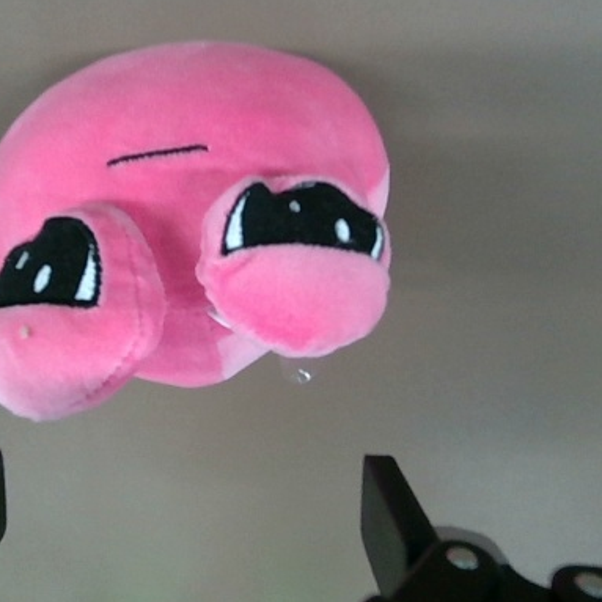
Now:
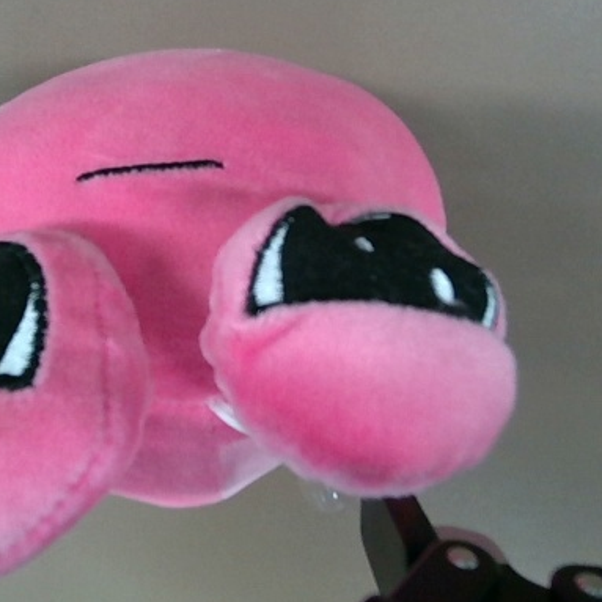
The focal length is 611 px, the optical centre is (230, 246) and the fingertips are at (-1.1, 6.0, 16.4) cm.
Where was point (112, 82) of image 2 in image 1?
[124, 84]
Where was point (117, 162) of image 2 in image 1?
[133, 151]
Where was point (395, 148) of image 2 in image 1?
[340, 116]
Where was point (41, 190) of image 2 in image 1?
[83, 174]
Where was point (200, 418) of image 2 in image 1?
[202, 321]
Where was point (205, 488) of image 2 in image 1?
[210, 369]
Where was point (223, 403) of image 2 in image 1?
[214, 309]
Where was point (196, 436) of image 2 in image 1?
[200, 333]
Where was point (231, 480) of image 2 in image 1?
[229, 364]
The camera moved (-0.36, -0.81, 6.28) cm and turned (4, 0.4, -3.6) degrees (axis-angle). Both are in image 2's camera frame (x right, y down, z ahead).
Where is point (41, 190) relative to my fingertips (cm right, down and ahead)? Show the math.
In image 1: (83, 174)
Lens distortion: small
With the camera's turn undone = (83, 174) rotated by (-4, -0.4, 3.6) degrees = (83, 208)
Disparity in x = 83 − 41 = 42 px
Pixels from centre = 83 − 230 = -147 px
Depth = (focal length × move right − pixels from centre × move ahead) ÷ disparity = (611 × (-0.36) − (-147) × 6.28) ÷ 42 = (-219.96 − (-923.16)) ÷ 42 = 703.2 ÷ 42 = 16.7 cm
Right of the camera = (x − centre x) × depth ÷ focal length = (41 − 230) × 16.7 ÷ 611 = -5.2 cm
Down from the camera = (y − centre y) × depth ÷ focal length = (190 − 246) × 16.7 ÷ 611 = -1.5 cm
From the fingertips = (right, down, depth) − fingertips = (-5.2, -1.5, 16.7) − (-1.1, 6.0, 16.4) = (-4.1, -7.5, 0.3) cm
Between the fingers? no
